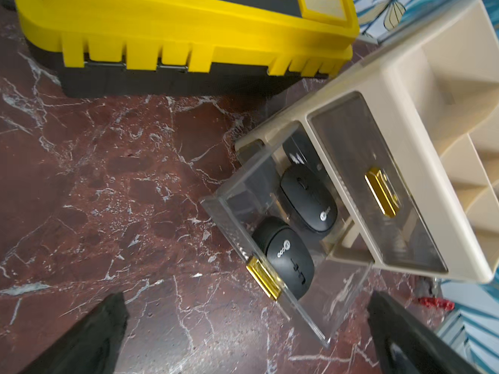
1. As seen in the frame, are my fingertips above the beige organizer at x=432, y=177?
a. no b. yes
a.
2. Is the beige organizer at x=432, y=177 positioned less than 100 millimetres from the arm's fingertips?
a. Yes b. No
b.
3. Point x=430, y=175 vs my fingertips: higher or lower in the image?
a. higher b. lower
a.
